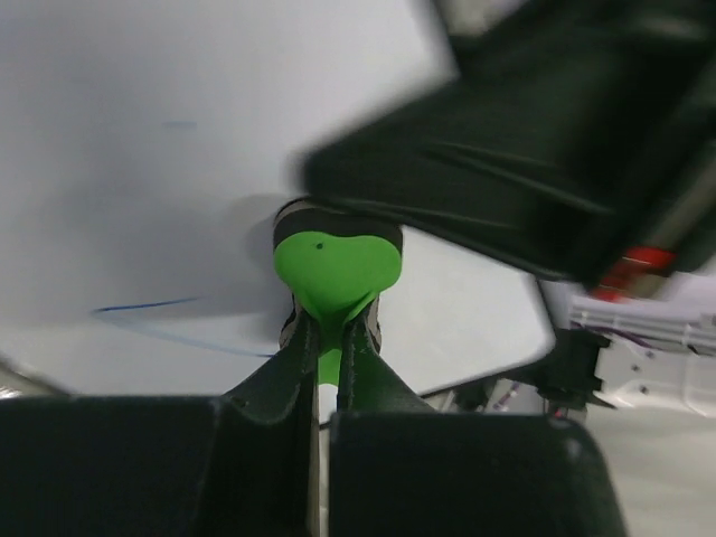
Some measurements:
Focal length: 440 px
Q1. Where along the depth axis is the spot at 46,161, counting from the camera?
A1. The spot at 46,161 has a depth from the camera of 0.120 m.

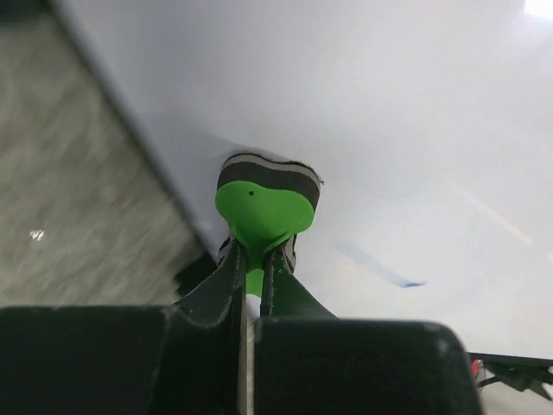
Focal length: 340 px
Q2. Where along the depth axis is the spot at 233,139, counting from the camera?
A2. The spot at 233,139 has a depth from the camera of 0.134 m.

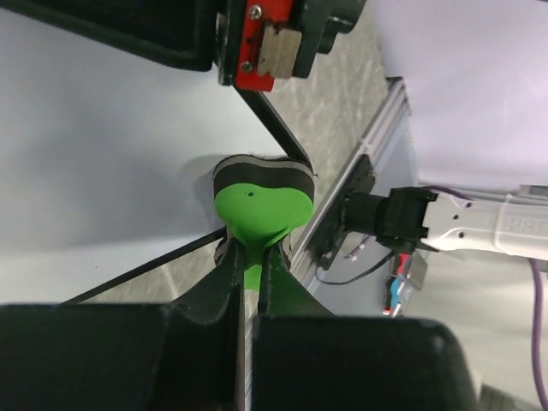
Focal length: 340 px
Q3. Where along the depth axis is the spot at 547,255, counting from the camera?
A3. The spot at 547,255 has a depth from the camera of 0.323 m.

